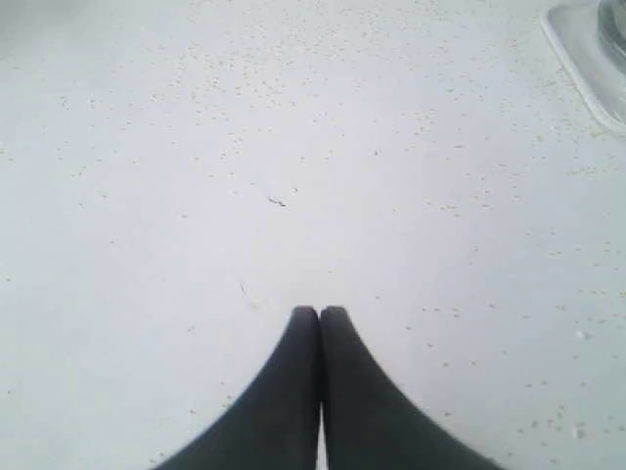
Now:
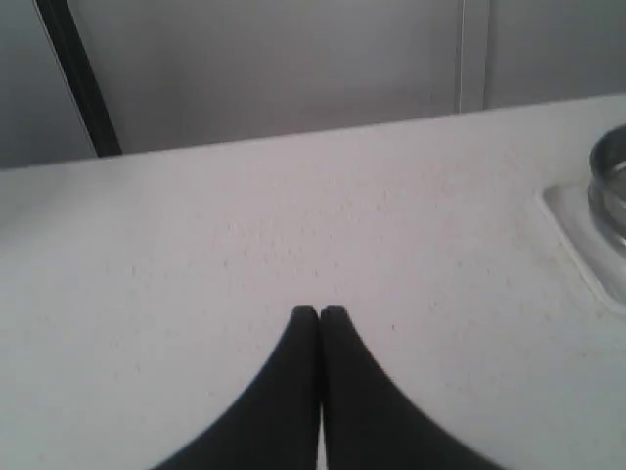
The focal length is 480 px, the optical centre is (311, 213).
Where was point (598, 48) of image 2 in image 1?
out of view
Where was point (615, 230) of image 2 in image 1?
[624, 49]
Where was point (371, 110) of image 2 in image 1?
out of view
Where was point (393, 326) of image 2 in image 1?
[380, 157]
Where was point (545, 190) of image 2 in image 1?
[550, 10]
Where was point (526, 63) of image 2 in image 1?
out of view
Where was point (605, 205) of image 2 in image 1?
[617, 20]
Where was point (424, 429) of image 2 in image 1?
on the gripper
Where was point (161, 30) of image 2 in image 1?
out of view
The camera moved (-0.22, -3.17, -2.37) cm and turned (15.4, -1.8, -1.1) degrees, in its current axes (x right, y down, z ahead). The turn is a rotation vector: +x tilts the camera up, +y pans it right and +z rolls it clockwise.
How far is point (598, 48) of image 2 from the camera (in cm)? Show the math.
Same point in image 1: out of view, so can't triangulate
Depth by eye: about 107.3 cm
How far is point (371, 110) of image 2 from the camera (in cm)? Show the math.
Same point in image 1: out of view, so can't triangulate
Depth by eye: about 113.0 cm
